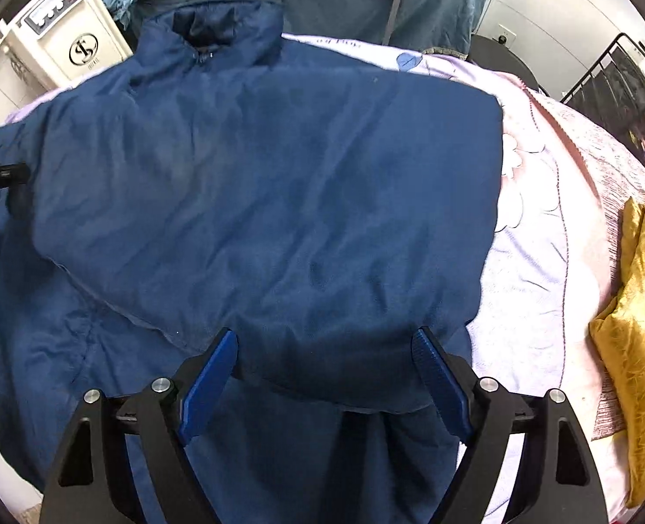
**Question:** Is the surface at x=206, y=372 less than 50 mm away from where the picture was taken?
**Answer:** No.

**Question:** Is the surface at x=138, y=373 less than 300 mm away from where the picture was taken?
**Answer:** Yes.

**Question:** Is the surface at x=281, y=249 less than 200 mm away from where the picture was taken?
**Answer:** Yes.

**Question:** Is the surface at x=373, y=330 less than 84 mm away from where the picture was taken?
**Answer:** No.

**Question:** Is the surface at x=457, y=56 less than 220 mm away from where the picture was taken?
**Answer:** No.

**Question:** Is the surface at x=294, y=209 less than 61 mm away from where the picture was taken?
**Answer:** No.

